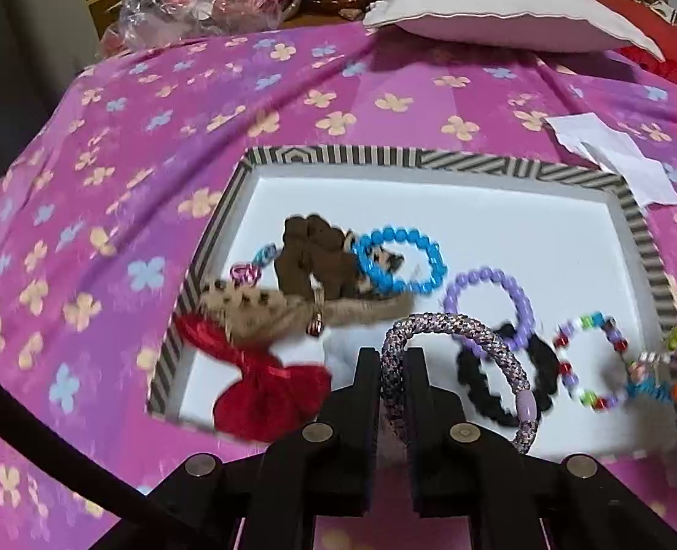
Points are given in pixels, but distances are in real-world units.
distance between the point at [412, 182] and the point at [232, 19]: 0.639 meters
distance from camera to the point at [232, 19]: 0.643 meters
viewer distance to the point at [412, 182]: 0.310 meters
range to the point at [225, 402]: 0.184 meters
front-most of the point at [603, 507], the point at [541, 272]: The point at [603, 507]
lens-to-point at [594, 166] distance: 0.292 meters
the point at [343, 325] observed depth: 0.228 meters
